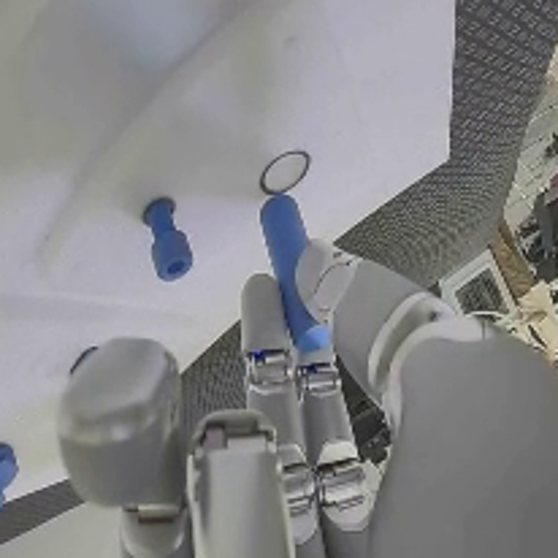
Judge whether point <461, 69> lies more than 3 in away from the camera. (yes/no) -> Yes
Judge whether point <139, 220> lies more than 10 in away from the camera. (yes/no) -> No
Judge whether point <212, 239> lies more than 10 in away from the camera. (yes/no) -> No
